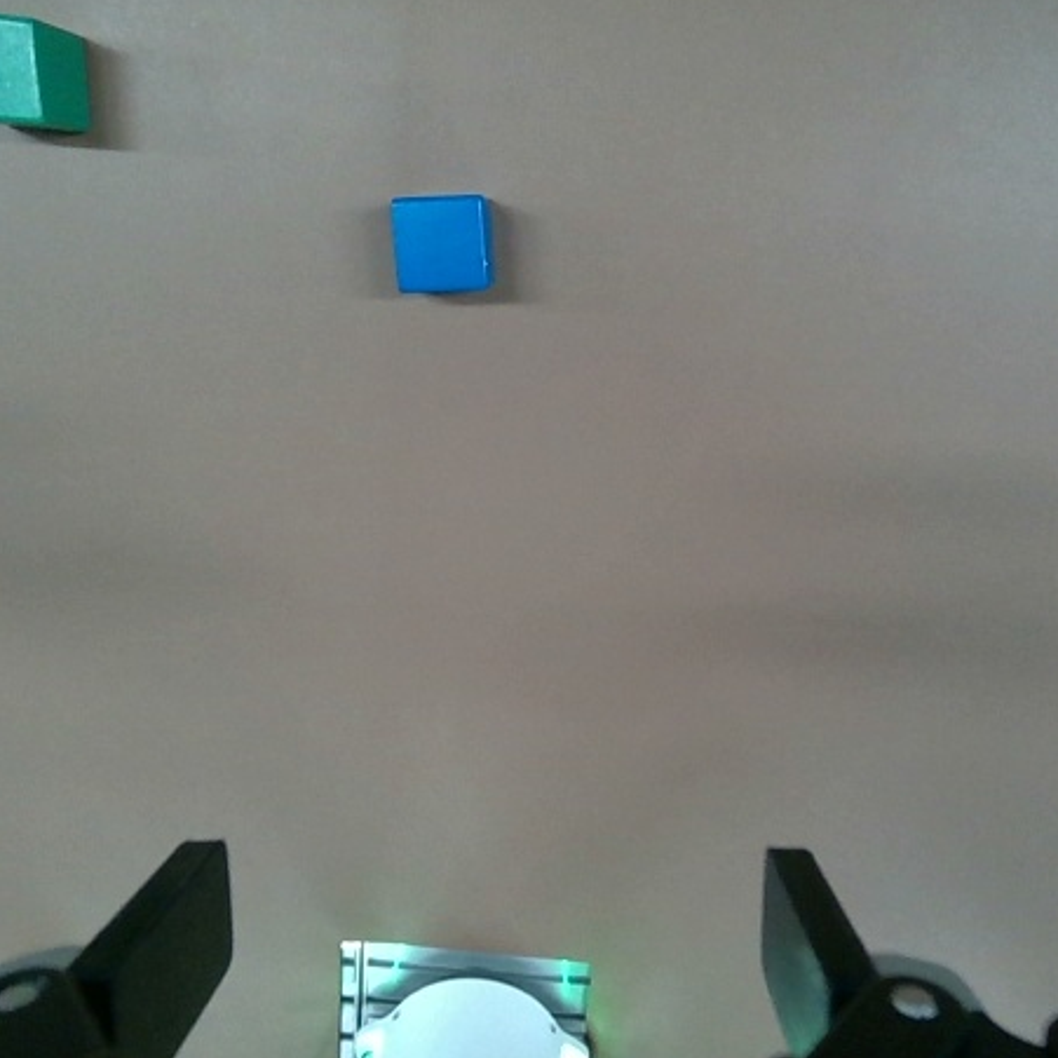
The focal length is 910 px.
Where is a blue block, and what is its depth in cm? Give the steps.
Position in the image: (444, 231)
Edges: (395, 247), (491, 241)
Size in pixels = √((491 − 395)² + (247 − 241)²) = 96 px
Physical size ≈ 5.2 cm
Distance = focal length × physical size / size in pixels = 910 × 5.2 / 96 = 49.3 cm
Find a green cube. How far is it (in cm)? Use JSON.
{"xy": [15, 71], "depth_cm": 46.3}
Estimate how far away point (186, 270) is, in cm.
54.3
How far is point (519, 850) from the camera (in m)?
0.67
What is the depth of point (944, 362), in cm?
55.6
